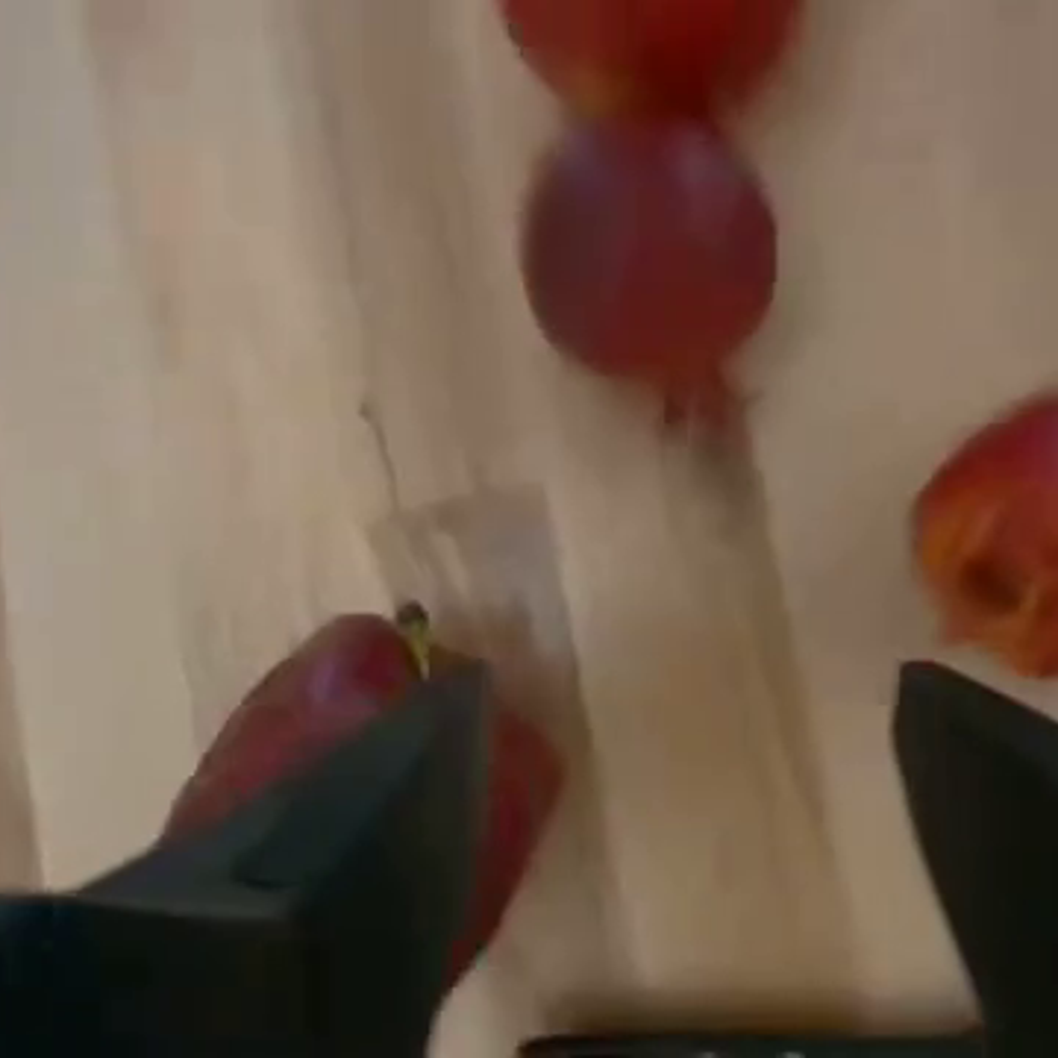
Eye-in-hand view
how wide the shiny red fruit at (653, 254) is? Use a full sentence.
The physical width of the shiny red fruit at (653, 254) comes out to 4.3 cm.
